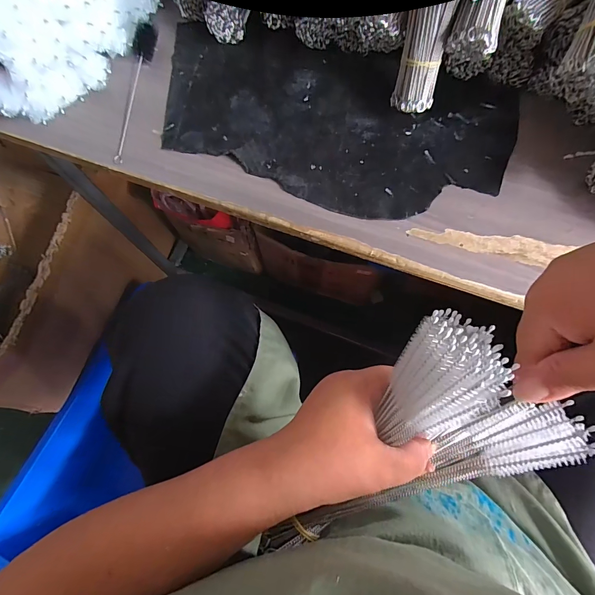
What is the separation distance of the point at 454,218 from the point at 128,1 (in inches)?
17.51

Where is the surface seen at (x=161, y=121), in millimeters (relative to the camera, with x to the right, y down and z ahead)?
(-154, -199, 385)

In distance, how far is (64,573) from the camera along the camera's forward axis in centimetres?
20.6

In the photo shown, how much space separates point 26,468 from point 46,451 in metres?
0.041

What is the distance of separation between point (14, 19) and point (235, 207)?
0.869 ft

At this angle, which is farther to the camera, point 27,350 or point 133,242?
point 133,242

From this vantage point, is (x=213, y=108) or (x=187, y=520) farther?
(x=213, y=108)

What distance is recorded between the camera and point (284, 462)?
8.09 inches

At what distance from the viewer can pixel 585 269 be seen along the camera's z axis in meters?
0.160

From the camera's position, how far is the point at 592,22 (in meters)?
0.288

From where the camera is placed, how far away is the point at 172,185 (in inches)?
14.38

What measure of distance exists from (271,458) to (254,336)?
14.1 cm

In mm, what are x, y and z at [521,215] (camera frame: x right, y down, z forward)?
(222, -81, 337)

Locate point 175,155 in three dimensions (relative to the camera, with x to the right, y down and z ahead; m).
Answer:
(-0.134, -0.155, 0.373)

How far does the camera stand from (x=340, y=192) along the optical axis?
0.349 m

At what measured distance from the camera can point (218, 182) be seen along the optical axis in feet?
1.189

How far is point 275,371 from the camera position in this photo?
327 millimetres

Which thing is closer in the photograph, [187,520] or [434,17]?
[187,520]

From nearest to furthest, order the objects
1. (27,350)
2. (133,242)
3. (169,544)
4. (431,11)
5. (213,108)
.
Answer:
1. (169,544)
2. (431,11)
3. (213,108)
4. (27,350)
5. (133,242)

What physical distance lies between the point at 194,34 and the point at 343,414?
478 mm

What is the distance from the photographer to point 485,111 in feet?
1.220

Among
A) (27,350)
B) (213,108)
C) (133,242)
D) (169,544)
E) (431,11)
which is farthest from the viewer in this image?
(133,242)

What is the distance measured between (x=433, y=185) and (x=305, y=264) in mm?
451
